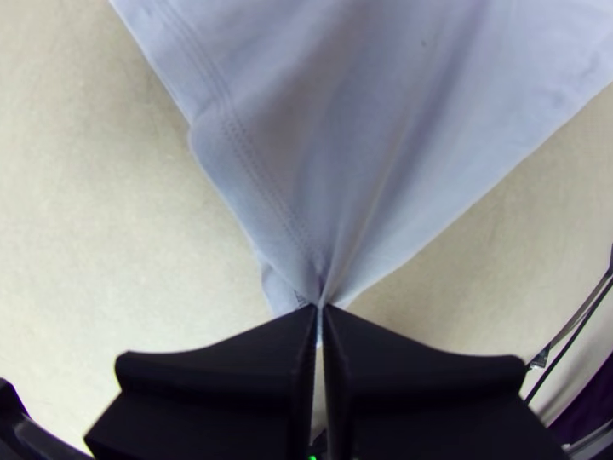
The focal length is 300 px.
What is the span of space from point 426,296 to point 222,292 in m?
0.10

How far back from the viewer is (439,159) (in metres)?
0.12

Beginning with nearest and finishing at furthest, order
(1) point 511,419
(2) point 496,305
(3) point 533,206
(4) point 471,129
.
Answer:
(1) point 511,419 < (4) point 471,129 < (3) point 533,206 < (2) point 496,305

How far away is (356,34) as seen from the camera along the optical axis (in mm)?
98

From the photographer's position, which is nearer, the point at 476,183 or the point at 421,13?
the point at 421,13

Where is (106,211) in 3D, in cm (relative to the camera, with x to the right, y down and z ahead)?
(-8.6, -0.8, 10.5)

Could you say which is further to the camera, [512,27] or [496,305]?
[496,305]

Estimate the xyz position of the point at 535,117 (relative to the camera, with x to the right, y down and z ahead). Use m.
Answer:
(0.131, -0.066, 0.122)

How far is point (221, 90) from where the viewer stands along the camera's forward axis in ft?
0.33

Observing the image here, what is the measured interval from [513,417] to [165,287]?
0.433ft

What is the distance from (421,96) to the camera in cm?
11.2

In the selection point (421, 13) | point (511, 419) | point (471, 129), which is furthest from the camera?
point (471, 129)

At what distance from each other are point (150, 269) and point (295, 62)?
0.10m

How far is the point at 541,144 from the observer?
12.8 cm

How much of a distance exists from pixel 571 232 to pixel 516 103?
4.77 inches

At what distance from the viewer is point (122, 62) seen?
86 mm

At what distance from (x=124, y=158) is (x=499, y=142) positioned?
0.17m

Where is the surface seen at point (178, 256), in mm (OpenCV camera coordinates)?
(-55, 11, 117)

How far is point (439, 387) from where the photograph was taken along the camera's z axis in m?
0.04

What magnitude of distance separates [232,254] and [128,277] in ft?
0.17

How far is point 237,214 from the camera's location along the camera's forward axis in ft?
0.38

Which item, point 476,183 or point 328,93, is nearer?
point 328,93

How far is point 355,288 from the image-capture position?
13.4 centimetres
